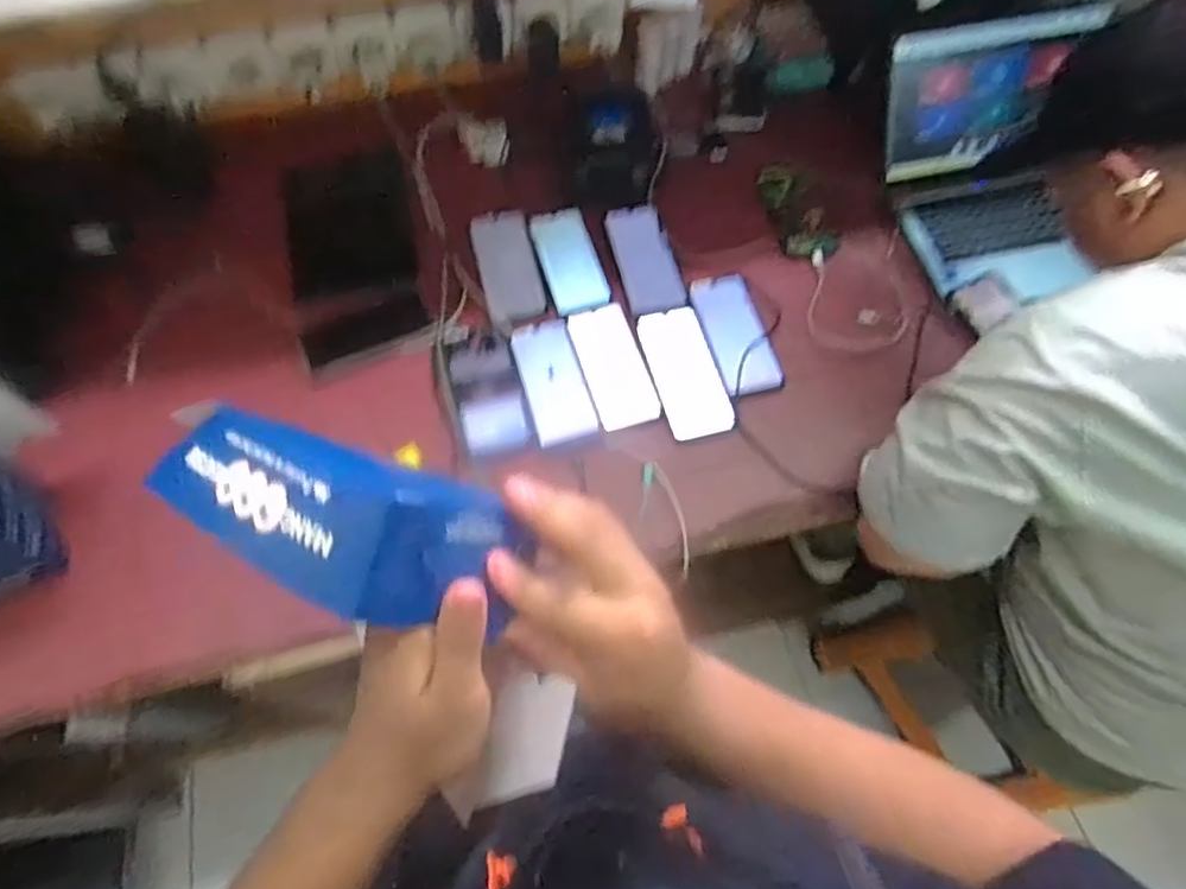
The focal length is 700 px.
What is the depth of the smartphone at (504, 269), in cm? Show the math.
Edges: (494, 213), (521, 323)
Real size across the line of sight ≈ 14.8 cm
Apparent size = √((521 - 494)² + (323 - 213)²) = 113 px
Depth = focal length × real size / apparent size = 700 × 14.8 / 113 = 91.7 cm
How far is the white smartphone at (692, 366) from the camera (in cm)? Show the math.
Edges: (663, 312), (707, 437)
Real size across the line of sight ≈ 16.1 cm
Apparent size = √((707 - 663)² + (437 - 312)²) = 133 px
Depth = focal length × real size / apparent size = 700 × 16.1 / 133 = 84.7 cm
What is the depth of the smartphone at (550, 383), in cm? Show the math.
Edges: (536, 323), (572, 441)
Real size across the line of sight ≈ 14.8 cm
Apparent size = √((572 - 536)² + (441 - 323)²) = 123 px
Depth = focal length × real size / apparent size = 700 × 14.8 / 123 = 84.2 cm
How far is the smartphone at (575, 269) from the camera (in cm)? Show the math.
Edges: (552, 213), (586, 311)
Real size across the line of sight ≈ 13.8 cm
Apparent size = √((586 - 552)² + (311 - 213)²) = 104 px
Depth = focal length × real size / apparent size = 700 × 13.8 / 104 = 92.9 cm
